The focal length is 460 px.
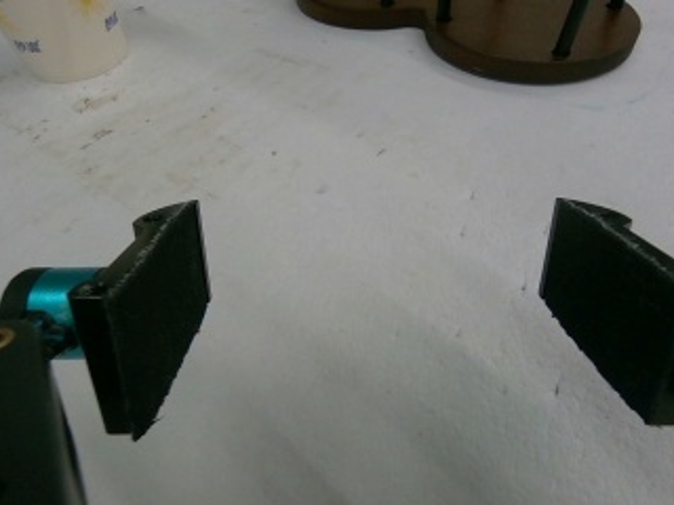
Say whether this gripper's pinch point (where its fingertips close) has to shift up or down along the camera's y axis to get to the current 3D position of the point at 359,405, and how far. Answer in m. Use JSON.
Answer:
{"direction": "down", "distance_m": 0.034}

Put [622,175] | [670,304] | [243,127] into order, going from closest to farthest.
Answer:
1. [670,304]
2. [622,175]
3. [243,127]

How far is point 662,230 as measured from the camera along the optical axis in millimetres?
152

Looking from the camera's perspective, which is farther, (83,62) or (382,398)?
(83,62)

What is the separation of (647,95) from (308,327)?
0.188m

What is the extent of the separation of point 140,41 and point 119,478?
9.85 inches

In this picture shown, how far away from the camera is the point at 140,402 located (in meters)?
0.077

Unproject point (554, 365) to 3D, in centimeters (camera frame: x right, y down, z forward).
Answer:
(5.9, 3.1, 12.3)

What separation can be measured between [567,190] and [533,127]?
40mm

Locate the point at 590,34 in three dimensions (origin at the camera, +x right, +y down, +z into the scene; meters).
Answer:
(0.123, -0.106, 0.220)

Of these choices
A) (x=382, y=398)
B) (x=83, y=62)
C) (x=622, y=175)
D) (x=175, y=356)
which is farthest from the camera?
(x=83, y=62)

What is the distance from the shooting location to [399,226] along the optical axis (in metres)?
0.161

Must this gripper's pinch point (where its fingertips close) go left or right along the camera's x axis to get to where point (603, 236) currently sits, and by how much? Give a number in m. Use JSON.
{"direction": "right", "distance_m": 0.041}

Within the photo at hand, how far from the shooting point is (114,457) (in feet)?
0.374

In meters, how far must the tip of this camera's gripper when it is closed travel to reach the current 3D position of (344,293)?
0.032

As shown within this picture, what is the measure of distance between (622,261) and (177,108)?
201 mm

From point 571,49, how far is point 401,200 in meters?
0.124

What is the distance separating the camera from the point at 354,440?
0.114 metres

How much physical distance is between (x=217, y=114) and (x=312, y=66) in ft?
0.197

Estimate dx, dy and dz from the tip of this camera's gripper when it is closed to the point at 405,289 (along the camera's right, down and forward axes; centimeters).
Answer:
(1.2, 0.5, 3.0)

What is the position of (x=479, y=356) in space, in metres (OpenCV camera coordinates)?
(0.039, 0.029, 0.126)

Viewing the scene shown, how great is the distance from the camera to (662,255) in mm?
76

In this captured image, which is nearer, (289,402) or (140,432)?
(140,432)

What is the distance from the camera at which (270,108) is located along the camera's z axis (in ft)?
0.703

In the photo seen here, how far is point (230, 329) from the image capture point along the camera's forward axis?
0.449ft

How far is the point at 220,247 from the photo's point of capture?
0.159 m

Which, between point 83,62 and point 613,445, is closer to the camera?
point 613,445
